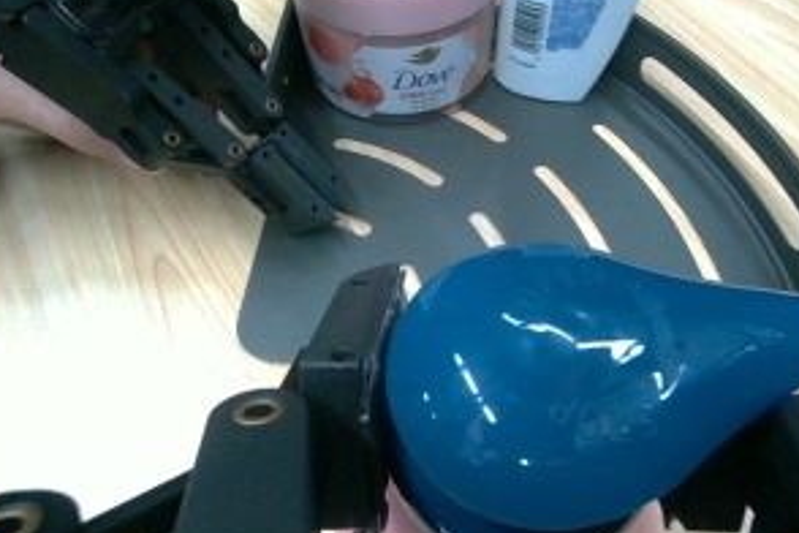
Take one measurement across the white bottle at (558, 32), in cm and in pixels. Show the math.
Actual size ≈ 5.5 cm
Endpoints: (498, 32), (623, 32)
Size in pixels = 623 - 498 = 125 px
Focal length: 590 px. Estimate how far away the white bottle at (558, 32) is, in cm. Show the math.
Distance = focal length · actual size / size in pixels = 590 · 5.5 / 125 = 26.0 cm
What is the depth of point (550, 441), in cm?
6.4
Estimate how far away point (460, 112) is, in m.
0.288
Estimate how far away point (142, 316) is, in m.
0.234
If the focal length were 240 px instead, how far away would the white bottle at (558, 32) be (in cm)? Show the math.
Distance = focal length · actual size / size in pixels = 240 · 5.5 / 125 = 10.6 cm
